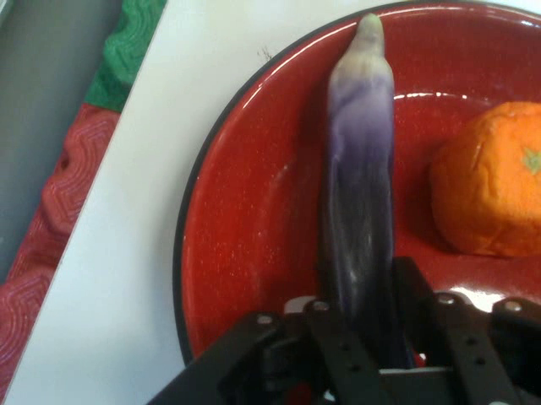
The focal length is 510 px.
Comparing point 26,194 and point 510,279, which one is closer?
point 510,279

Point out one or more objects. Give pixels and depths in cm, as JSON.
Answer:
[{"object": "purple eggplant", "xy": [363, 169], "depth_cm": 18.6}]

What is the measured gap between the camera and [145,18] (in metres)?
0.490

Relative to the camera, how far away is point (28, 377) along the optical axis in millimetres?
218

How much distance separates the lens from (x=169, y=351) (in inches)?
8.80

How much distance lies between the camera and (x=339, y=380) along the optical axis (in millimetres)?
100

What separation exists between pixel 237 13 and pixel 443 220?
0.493 ft

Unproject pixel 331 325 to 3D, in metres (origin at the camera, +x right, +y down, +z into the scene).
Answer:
(0.014, 0.029, 0.122)

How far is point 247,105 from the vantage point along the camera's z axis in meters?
0.222

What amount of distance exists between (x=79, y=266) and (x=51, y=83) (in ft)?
0.977

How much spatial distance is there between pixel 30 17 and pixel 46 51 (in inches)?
1.40

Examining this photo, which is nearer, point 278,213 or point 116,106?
point 278,213

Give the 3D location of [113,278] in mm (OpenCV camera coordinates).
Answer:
(-71, 35, 231)

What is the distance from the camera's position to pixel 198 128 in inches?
9.97

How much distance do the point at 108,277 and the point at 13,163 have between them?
0.278 m

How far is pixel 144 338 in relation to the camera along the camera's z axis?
224 mm

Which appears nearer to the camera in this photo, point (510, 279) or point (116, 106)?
point (510, 279)

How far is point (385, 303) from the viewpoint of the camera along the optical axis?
0.172m
